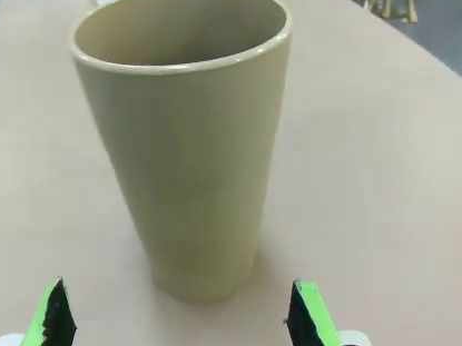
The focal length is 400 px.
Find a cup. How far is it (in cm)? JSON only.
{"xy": [189, 145], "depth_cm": 14.0}
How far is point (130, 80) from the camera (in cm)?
12.3
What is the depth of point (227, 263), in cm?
20.2
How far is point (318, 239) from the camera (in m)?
0.254
